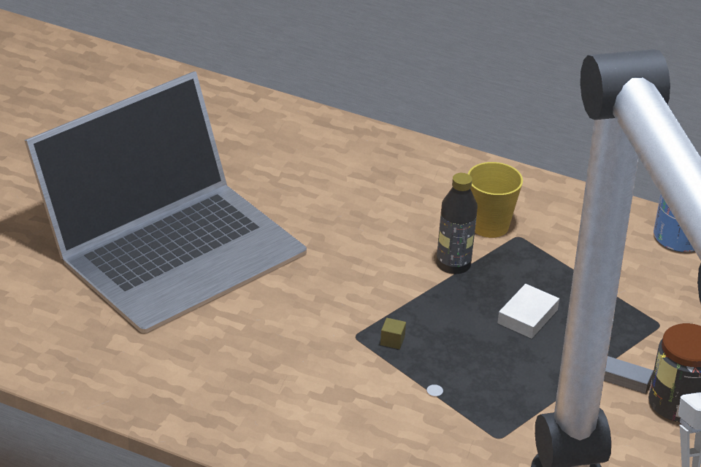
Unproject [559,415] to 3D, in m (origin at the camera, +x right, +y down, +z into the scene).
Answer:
(0.277, 0.242, 2.381)

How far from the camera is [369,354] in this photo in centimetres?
268.0

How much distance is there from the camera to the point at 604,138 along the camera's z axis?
2.12 metres

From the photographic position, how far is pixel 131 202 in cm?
287.0

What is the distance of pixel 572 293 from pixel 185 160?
87.5cm

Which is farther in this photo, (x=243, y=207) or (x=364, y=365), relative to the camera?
(x=243, y=207)

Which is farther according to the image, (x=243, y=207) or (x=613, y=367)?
(x=243, y=207)

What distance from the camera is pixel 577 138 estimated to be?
13.899ft

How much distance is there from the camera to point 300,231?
2.91 metres

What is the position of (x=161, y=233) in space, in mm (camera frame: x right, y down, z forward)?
(-303, -1, 2866)

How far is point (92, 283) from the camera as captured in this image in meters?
2.76

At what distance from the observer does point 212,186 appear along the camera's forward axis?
2.96 metres

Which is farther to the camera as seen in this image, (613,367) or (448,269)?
(448,269)

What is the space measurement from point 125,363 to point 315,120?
703mm

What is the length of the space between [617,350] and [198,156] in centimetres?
75.4

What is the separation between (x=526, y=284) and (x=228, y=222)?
0.49m

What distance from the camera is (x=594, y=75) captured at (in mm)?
2078
